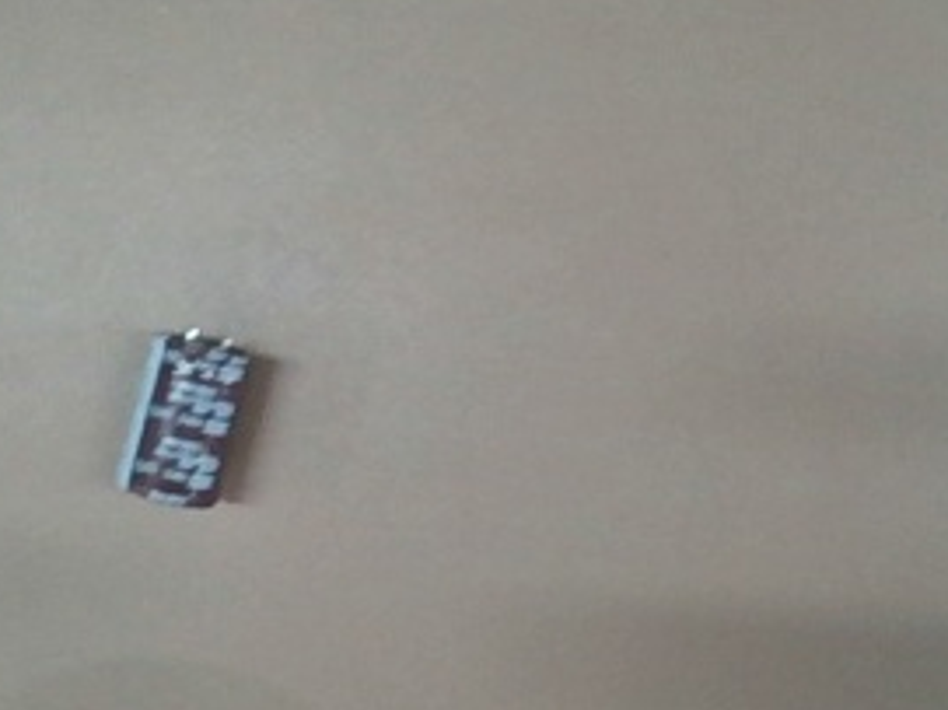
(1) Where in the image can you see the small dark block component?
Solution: (190,414)
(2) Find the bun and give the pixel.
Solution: Not visible.
